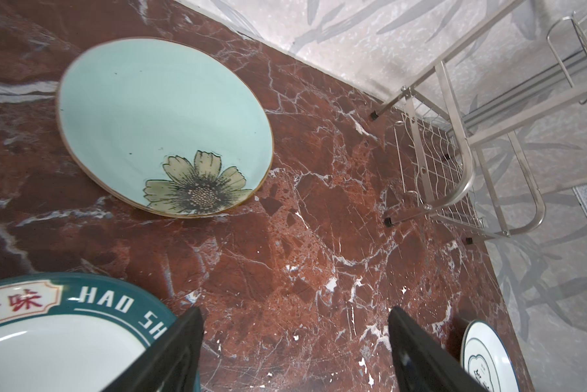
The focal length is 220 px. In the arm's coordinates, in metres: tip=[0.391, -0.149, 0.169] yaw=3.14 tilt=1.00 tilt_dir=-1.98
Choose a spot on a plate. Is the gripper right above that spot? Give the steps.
Plate: pixel (163, 123)
Going straight down, the gripper lands at: (211, 311)
Gap right in the picture ≈ -0.077 m
Gap up in the picture ≈ 0.172 m
Picture right, in the arm's axes = (cos(yaw), sin(yaw)) = (cos(3.14), sin(3.14)) = (-1.000, 0.002)
Picture up, in the arm's axes = (-sin(yaw), cos(yaw)) = (-0.002, -1.000)
Move = gap right × picture right + gap up × picture up = -0.077 × (-1.000, 0.002) + 0.172 × (-0.002, -1.000) = (0.077, -0.172) m
Goal = tip + move = (0.391, -0.149) + (0.077, -0.172) = (0.468, -0.321) m
Length of the move = √(0.077² + (-0.172)²) = 0.188 m
Lined up (within 0.02 m)? 0.188 ≥ 0.02, so no
